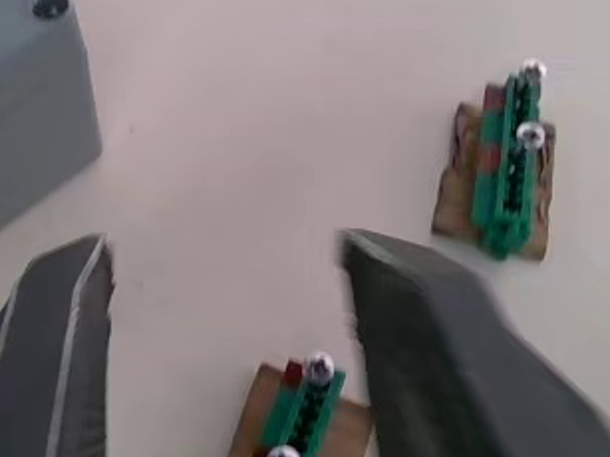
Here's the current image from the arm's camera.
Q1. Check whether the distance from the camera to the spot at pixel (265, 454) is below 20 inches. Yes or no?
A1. Yes.

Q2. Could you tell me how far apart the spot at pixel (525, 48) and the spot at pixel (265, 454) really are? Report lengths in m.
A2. Around 0.136 metres.

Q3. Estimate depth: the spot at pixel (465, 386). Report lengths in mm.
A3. Around 69 millimetres.

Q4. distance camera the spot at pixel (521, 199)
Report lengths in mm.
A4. Around 194 millimetres.

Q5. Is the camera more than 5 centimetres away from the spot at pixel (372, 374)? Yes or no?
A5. Yes.

